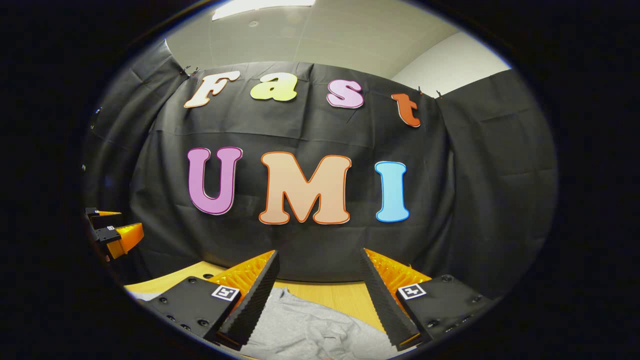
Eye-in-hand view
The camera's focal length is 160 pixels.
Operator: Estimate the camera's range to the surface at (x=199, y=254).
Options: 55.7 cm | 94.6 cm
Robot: 55.7 cm
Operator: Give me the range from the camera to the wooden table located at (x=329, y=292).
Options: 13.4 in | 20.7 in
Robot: 20.7 in
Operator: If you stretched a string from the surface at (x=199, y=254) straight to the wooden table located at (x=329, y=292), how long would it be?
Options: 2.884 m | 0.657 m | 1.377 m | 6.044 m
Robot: 0.657 m
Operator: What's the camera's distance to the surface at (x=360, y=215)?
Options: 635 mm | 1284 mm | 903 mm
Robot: 635 mm
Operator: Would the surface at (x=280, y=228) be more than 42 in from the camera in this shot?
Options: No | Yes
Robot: No
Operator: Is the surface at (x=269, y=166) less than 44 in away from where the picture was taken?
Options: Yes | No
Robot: Yes
